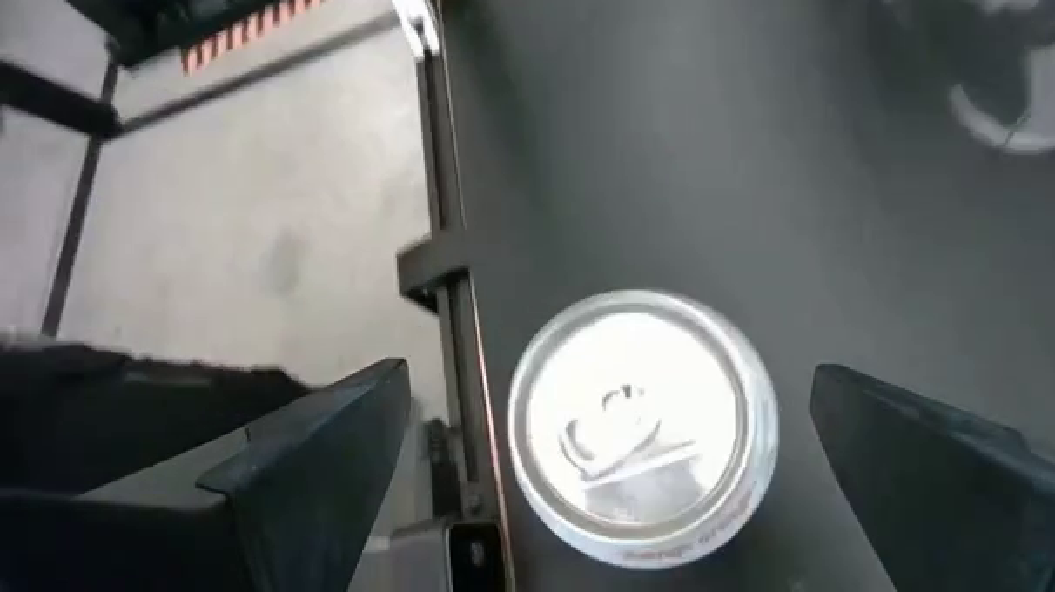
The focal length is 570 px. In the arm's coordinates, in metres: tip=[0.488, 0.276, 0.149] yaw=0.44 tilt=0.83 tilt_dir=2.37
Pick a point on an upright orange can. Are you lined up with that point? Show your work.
Upright orange can: at (643, 422)
Going straight down, the gripper lands at: (640, 398)
Gap right in the image ≈ 0.000 m
Gap up in the image ≈ -0.005 m
Image right, in the arm's axes = (cos(yaw), sin(yaw)) = (cos(0.44), sin(0.44)) = (0.905, 0.426)
Image up, in the arm's axes = (-sin(yaw), cos(yaw)) = (-0.426, 0.905)
Move = gap right · image right + gap up · image up = 0.000 · (0.905, 0.426) + (-0.005) · (-0.426, 0.905) = (0.002, -0.005) m
Target = tip + move = (0.488, 0.276) + (0.002, -0.005) = (0.490, 0.271) m
Distance to move = √(0.002² + (-0.005)²) = 0.005 m
Lined up (within 0.02 m)? 0.005 < 0.02, so yes
